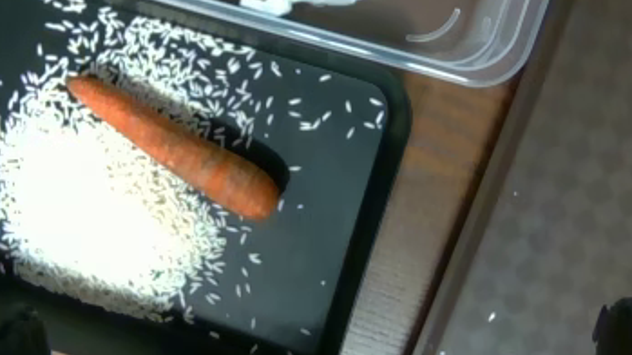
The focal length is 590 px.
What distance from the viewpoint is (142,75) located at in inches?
12.69

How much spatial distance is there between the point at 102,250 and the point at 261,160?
0.108 metres

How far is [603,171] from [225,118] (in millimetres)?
203

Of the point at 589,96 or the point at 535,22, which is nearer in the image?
the point at 535,22

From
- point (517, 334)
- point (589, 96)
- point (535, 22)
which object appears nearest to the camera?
point (535, 22)

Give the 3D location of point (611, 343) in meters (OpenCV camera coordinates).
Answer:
(0.047, 0.026, 0.096)

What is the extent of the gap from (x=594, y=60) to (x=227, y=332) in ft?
0.817

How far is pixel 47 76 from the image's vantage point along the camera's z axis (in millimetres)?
328

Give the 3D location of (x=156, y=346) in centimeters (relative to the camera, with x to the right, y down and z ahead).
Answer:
(-9.0, 9.4, 34.0)

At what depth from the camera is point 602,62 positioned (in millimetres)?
299

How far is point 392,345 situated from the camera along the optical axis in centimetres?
33.9

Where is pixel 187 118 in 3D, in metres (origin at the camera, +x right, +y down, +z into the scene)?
(-0.071, -0.033, 0.324)

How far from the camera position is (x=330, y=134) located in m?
0.318

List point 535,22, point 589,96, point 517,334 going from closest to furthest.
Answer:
1. point 535,22
2. point 589,96
3. point 517,334

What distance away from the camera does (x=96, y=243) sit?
0.342 metres

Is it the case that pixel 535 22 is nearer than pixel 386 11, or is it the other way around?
pixel 535 22

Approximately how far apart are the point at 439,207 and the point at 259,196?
0.320 feet

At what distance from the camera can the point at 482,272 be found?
0.324 metres

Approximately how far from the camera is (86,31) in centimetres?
32.1

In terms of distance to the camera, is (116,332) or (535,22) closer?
(535,22)

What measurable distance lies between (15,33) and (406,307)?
268 millimetres

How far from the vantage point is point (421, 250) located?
32.8 centimetres
